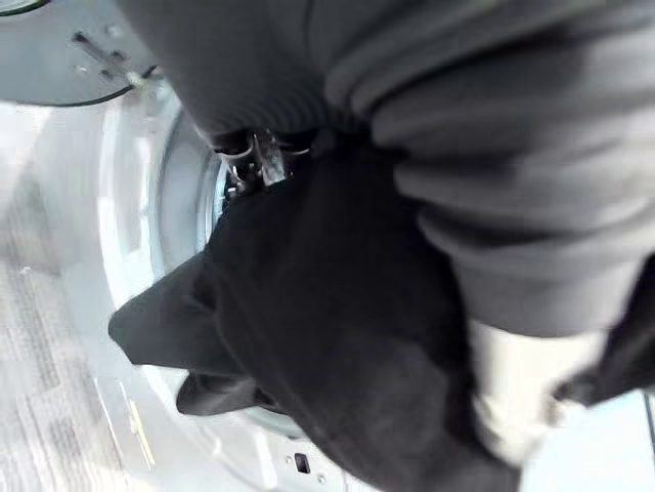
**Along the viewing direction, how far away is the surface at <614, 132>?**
48 millimeters.

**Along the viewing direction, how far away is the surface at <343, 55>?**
61 millimeters.

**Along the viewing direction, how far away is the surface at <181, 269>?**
151 millimeters.

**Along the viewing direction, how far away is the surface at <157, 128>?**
276 millimeters.

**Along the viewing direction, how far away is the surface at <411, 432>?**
102 millimeters.

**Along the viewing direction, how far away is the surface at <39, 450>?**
410 millimeters.

